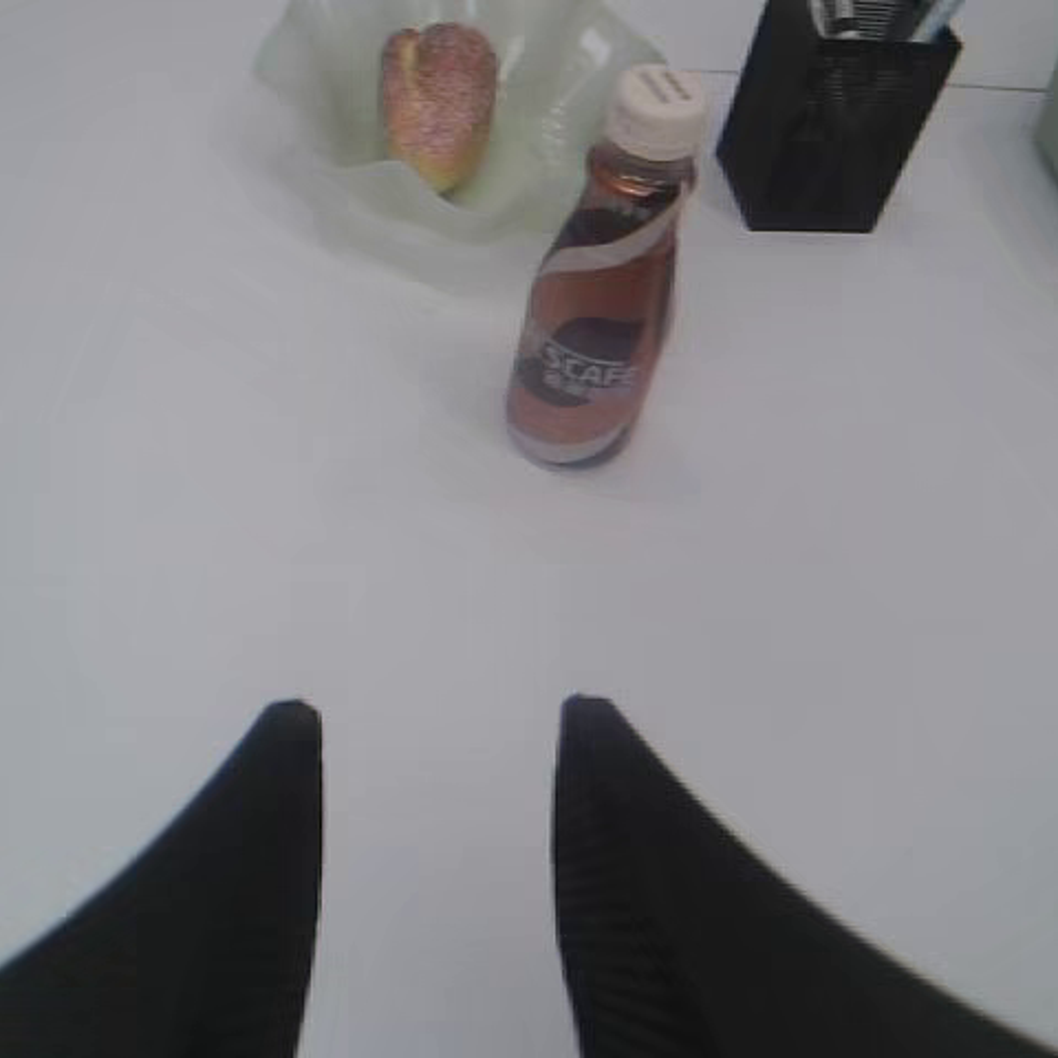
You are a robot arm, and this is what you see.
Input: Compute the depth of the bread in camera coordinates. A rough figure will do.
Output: 21 inches
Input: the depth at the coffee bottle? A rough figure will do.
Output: 16 inches
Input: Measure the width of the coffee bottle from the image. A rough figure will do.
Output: 2 inches
